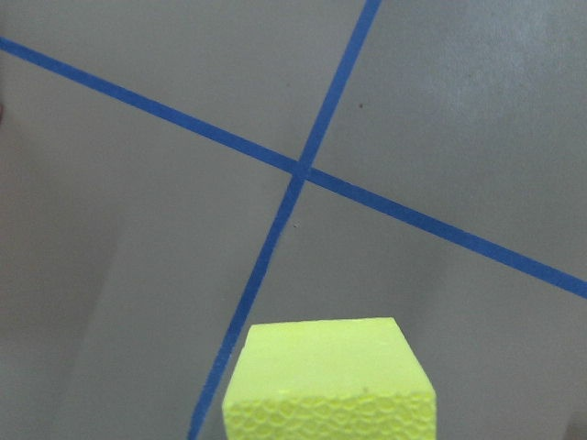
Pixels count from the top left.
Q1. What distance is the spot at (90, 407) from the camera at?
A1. 33.1 cm

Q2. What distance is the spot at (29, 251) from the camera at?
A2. 33.9 cm

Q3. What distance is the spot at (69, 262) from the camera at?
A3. 33.3 cm

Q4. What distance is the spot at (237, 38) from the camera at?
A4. 30.9 cm

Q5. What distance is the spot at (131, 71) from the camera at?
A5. 32.4 cm

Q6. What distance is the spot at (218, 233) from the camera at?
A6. 31.3 cm

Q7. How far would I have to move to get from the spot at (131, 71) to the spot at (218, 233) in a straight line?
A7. 14.2 cm

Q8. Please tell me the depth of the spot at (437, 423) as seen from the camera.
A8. 28.7 cm

